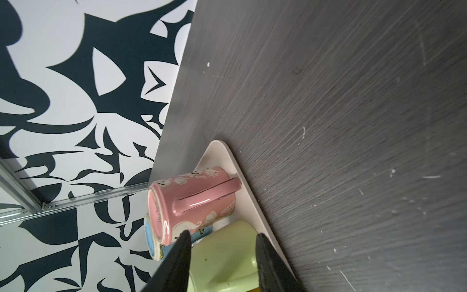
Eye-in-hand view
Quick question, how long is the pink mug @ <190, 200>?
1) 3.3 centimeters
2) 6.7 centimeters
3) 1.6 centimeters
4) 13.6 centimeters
4)

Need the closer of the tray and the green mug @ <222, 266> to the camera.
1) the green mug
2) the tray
1)

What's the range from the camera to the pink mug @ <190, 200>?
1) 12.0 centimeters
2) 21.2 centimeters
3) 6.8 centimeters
2)

